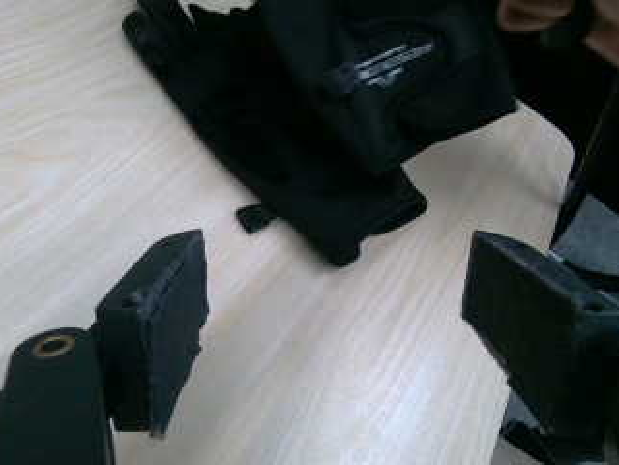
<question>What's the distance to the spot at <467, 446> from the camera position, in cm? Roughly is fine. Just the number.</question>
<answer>19</answer>
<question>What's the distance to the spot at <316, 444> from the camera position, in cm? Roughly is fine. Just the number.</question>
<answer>16</answer>
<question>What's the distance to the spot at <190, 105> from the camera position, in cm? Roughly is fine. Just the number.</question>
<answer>22</answer>
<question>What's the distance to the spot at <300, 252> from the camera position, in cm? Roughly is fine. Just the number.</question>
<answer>21</answer>
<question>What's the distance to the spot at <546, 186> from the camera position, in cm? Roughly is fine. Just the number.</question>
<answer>32</answer>
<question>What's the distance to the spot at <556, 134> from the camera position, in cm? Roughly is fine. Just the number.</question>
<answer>36</answer>
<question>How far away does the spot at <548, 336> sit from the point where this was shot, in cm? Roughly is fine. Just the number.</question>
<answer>7</answer>
